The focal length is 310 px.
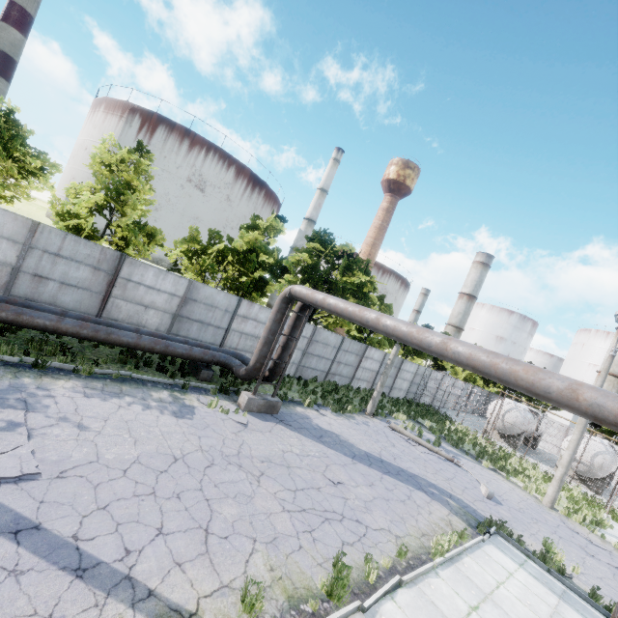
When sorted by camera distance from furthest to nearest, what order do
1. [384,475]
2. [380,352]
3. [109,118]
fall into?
[109,118]
[380,352]
[384,475]

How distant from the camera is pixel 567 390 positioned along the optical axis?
543cm

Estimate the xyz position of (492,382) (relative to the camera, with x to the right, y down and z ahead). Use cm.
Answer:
(2560, 1028, 4300)

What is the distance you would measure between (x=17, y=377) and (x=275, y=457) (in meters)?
7.40

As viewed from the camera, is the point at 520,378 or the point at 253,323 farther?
the point at 253,323

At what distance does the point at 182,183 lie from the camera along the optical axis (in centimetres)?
7000

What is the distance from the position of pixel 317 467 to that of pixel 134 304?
33.5 ft

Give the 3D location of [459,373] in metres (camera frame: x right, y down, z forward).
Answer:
(20.53, 8.78, 42.25)

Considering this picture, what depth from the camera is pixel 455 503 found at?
11.8 metres

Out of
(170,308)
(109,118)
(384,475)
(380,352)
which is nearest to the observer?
(384,475)

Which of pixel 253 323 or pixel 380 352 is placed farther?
pixel 380 352

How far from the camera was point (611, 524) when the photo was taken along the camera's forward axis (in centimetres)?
1686

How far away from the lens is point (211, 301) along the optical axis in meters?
15.8

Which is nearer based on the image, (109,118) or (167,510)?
(167,510)

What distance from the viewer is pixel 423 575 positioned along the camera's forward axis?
7184 millimetres

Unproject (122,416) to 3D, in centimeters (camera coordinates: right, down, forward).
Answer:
(-507, 292, 839)

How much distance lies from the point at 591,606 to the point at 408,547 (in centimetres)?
598

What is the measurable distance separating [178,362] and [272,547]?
9.94 meters

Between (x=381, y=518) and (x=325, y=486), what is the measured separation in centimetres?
176

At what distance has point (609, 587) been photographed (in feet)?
33.9

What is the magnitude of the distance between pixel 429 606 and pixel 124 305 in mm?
14079

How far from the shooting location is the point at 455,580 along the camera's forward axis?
748 cm

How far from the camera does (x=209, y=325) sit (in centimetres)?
1603
